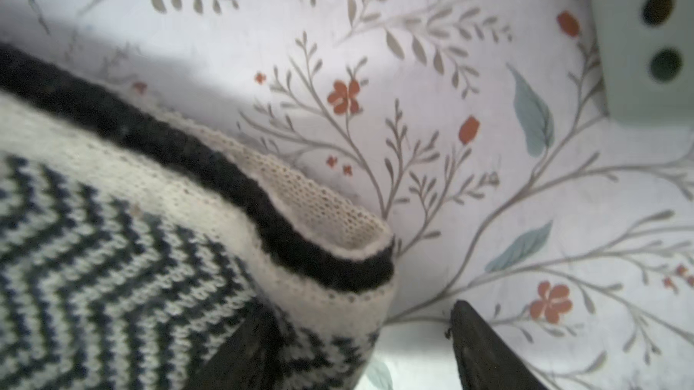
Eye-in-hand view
Relative to the knit at (x=99, y=243), is steering to the right a move away from or toward it?

Away from

Nudging the knit at (x=99, y=243) so it sits nearer the image's vertical centre line means moving it which way, left or right?

Right

